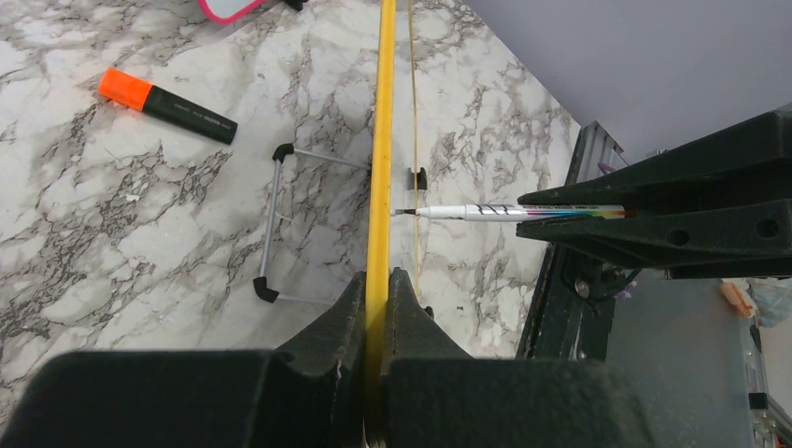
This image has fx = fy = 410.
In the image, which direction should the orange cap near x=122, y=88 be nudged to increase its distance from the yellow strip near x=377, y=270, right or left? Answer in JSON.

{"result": "left"}

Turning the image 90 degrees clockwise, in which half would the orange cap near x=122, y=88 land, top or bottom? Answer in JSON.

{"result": "top"}

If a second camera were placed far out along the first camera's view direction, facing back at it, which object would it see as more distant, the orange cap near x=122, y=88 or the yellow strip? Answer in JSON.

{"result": "the yellow strip"}

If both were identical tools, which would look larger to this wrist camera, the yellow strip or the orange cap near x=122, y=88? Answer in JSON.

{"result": "the yellow strip"}

